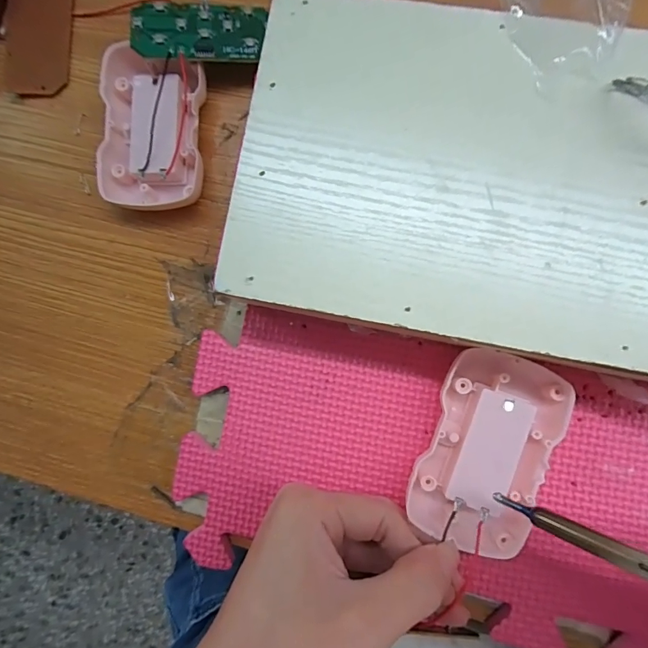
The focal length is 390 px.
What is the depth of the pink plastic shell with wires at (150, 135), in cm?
21.2
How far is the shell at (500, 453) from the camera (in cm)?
18.3
